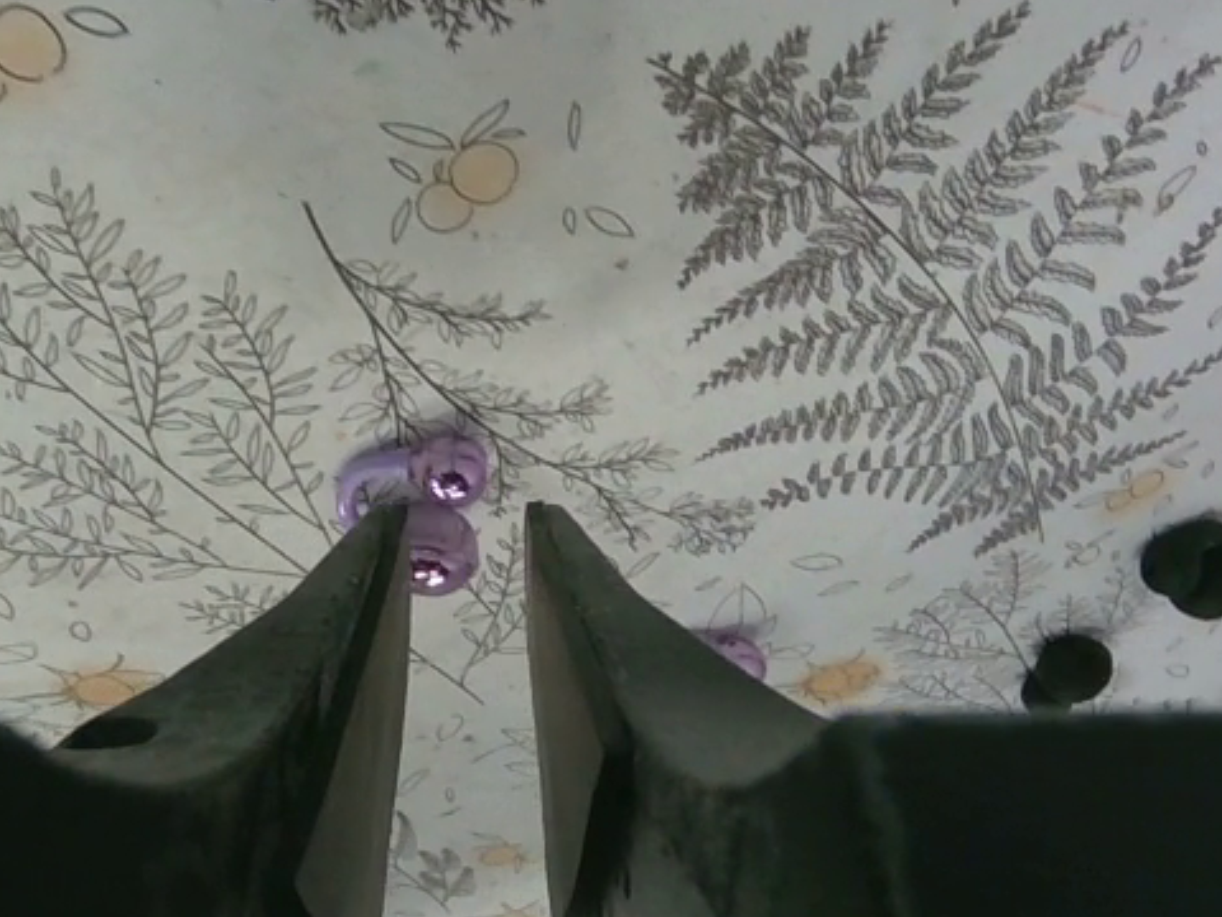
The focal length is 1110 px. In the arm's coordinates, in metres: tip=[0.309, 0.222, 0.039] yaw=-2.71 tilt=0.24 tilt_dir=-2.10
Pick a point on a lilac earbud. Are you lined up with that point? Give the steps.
Lilac earbud: at (441, 467)
Spot straight below the gripper: (422, 358)
Offset right in the picture ~ 0.001 m
Offset up in the picture ~ -0.021 m
Picture right, in the arm's axes = (cos(yaw), sin(yaw)) = (cos(-2.71), sin(-2.71)) = (-0.908, -0.418)
Picture up, in the arm's axes = (-sin(yaw), cos(yaw)) = (0.418, -0.908)
Move = offset right * picture right + offset up * picture up = 0.001 * (-0.908, -0.418) + (-0.021) * (0.418, -0.908) = (-0.010, 0.019) m
New position = tip + move = (0.309, 0.222) + (-0.010, 0.019) = (0.299, 0.241) m
Length of the move = sqrt((-0.010)**2 + 0.019**2) = 0.021 m
Lined up (within 0.02 m)? 0.021 >= 0.02, so no
